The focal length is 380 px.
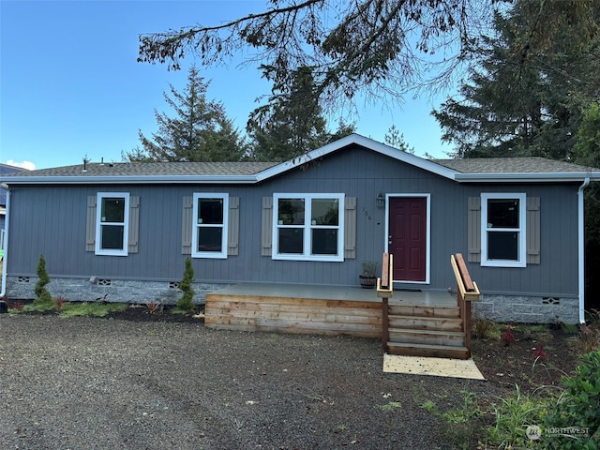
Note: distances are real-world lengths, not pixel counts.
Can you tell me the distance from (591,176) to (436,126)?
1063 centimetres

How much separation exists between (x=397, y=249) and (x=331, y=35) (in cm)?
431

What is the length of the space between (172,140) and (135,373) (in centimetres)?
2163

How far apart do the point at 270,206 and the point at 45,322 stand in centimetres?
444

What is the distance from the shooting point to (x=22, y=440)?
104 inches

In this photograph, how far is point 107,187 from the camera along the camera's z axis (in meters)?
8.38

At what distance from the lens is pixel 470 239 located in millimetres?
7070

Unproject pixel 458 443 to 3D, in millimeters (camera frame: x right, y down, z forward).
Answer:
(1083, 1491, 2607)

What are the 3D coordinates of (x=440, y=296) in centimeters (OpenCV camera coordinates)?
(238, 122, 650)

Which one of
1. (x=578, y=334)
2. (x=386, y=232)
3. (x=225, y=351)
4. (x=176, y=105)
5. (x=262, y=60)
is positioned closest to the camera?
(x=262, y=60)

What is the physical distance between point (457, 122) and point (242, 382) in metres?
15.0

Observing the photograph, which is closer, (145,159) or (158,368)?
(158,368)

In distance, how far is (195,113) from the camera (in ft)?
78.0

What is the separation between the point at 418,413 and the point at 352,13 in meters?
4.21

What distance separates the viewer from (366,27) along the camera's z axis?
4484 millimetres

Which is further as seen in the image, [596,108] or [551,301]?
[596,108]

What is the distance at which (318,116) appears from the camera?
4.27 meters

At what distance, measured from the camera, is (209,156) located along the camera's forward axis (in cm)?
2141

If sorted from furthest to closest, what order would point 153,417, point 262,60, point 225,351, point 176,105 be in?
point 176,105 → point 225,351 → point 262,60 → point 153,417

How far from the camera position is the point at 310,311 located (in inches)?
234

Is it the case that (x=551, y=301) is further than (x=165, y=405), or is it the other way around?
(x=551, y=301)

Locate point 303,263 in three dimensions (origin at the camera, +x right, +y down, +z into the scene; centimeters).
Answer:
(7, 78, 768)

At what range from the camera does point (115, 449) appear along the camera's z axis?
2537 millimetres
